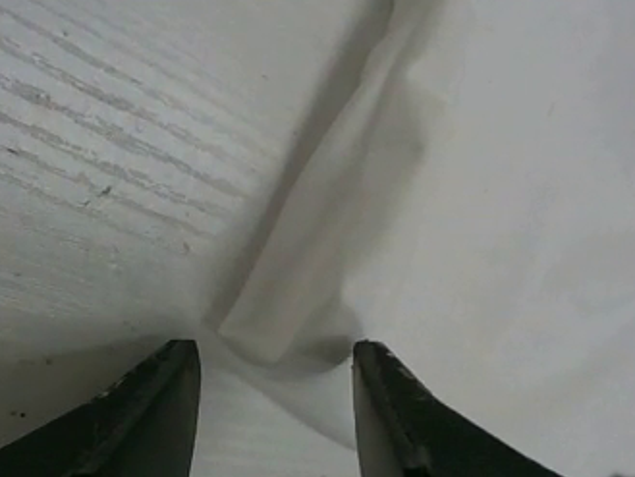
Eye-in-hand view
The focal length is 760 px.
Checking the surface at (466, 76) against the surface at (193, 49), the one with less depth is the surface at (193, 49).
Checking the surface at (522, 170) against the surface at (0, 37), the one with less depth is the surface at (0, 37).
Checking the surface at (616, 55) against the surface at (371, 62), the one with less depth is the surface at (371, 62).
Measured from the camera, the surface at (336, 383) is 184 millimetres away.
The surface at (193, 49) and the surface at (616, 55) are 160 millimetres apart.
The actual distance between the surface at (466, 76) and the surface at (371, 62) is close to 35 millimetres.
